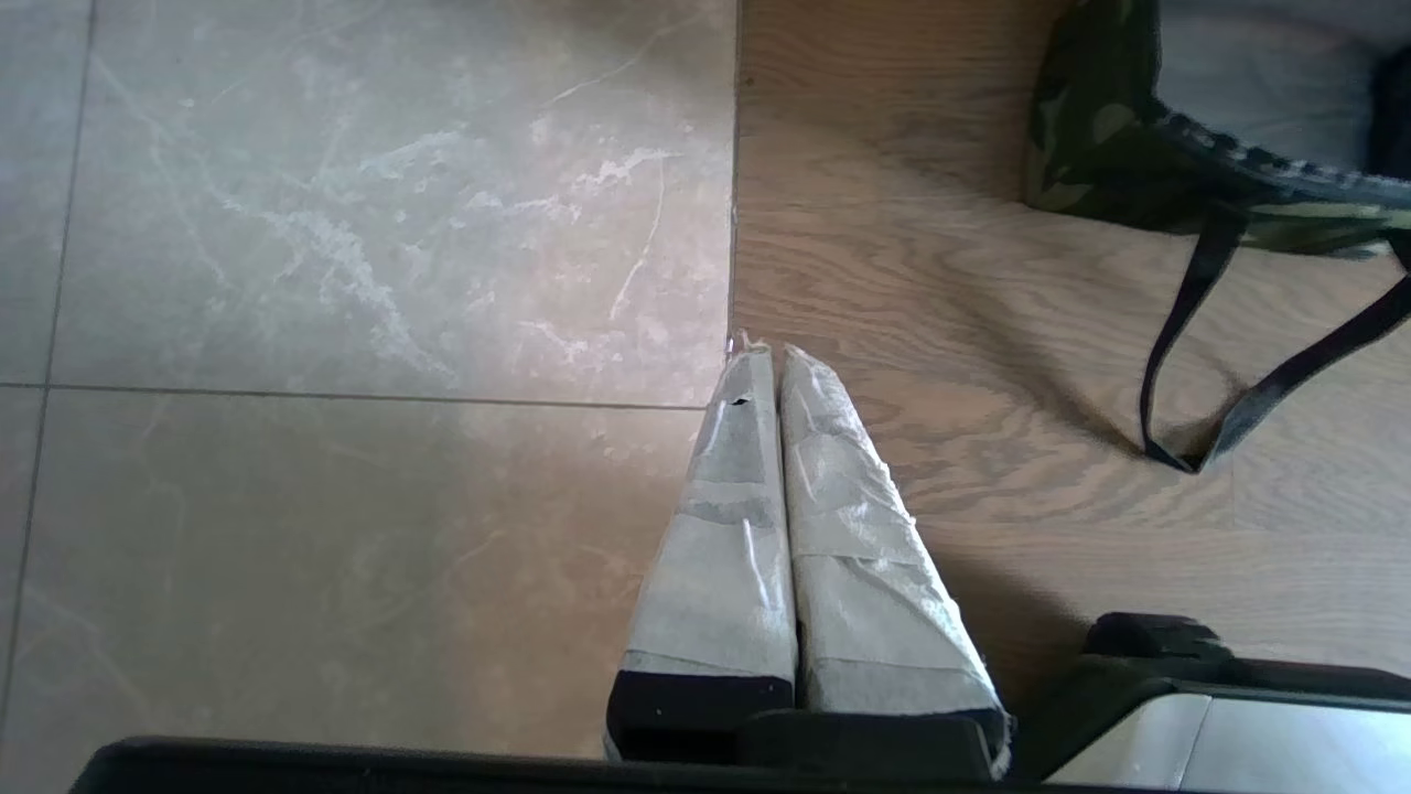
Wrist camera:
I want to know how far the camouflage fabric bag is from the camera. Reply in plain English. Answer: I'd estimate 62.7 cm.
